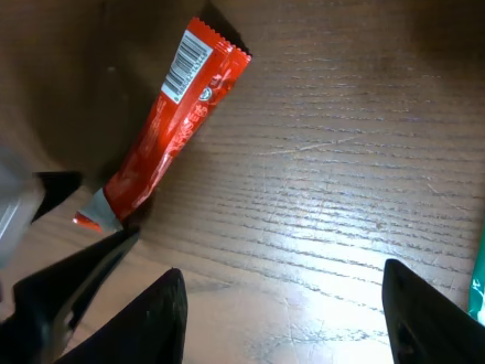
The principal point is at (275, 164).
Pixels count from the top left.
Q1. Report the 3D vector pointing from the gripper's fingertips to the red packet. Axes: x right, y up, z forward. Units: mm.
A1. [-32, 82, 77]

